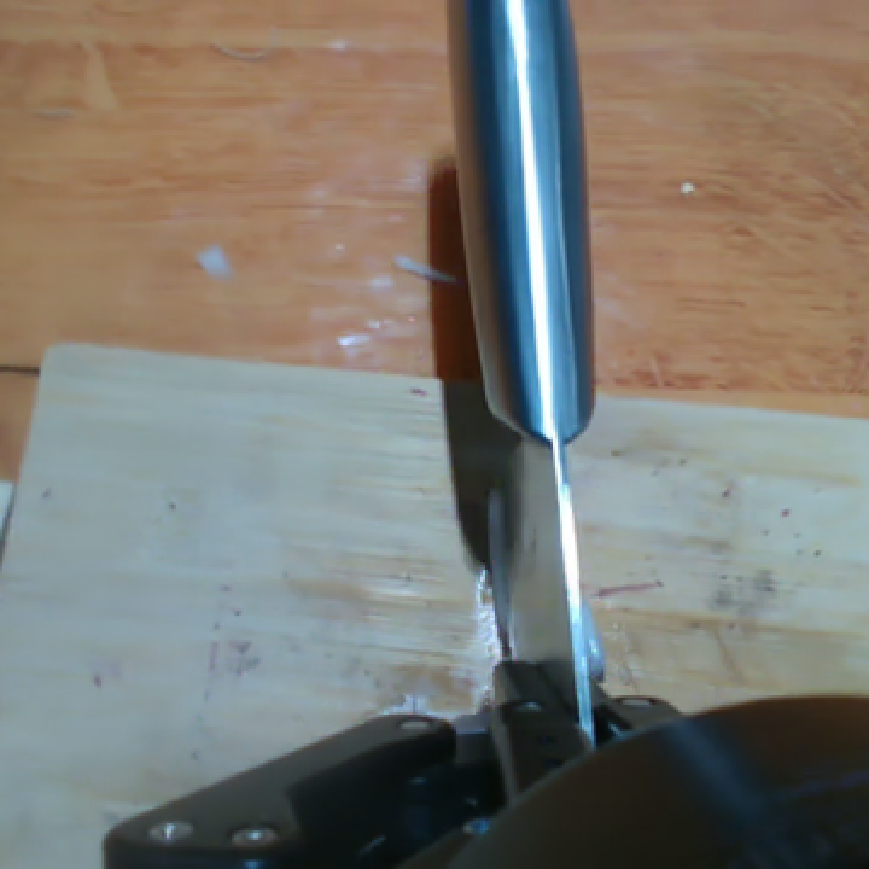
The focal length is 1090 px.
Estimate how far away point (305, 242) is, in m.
0.31
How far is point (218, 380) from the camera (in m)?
0.28
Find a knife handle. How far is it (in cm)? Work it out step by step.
Pixel: (537, 293)
Edges: (465, 225), (585, 216)
Apparent size = √((585 − 465)² + (225 − 216)²) = 120 px
Actual size ≈ 2.0 cm
Distance = focal length × actual size ÷ apparent size = 1090 × 2.0 ÷ 120 = 18.2 cm
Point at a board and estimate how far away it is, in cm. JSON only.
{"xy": [240, 599], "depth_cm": 26.7}
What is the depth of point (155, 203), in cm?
31.5
